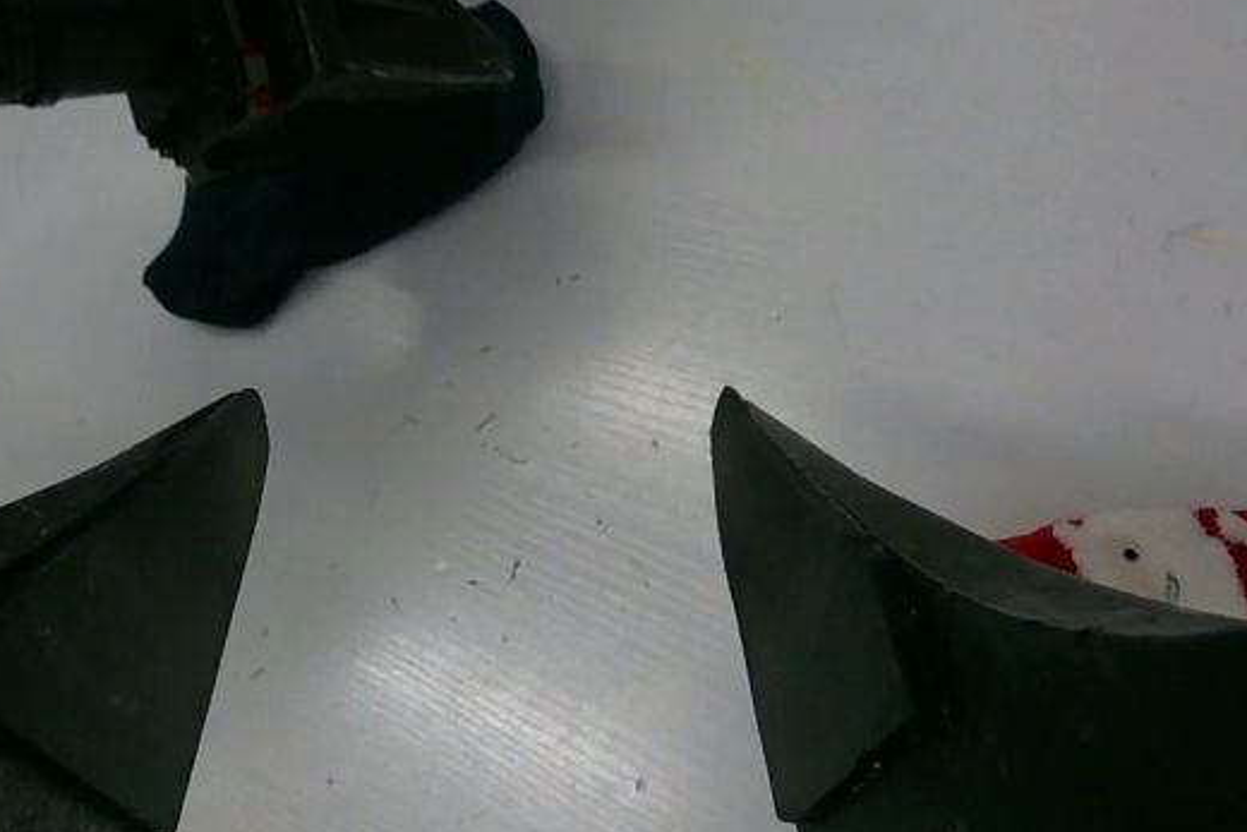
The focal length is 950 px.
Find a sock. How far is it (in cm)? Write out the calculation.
Position in the image: (250, 233)
Edge pixels: (158, 298), (536, 61)
Span in the image = √((536 − 158)² + (298 − 61)²) = 446 px
Real span ≈ 19.1 cm
Distance from the camera = focal length × real span / span in the image = 950 × 19.1 / 446 = 40.7 cm
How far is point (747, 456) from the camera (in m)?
0.12
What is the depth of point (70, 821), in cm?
8.7
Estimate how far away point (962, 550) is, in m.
0.09
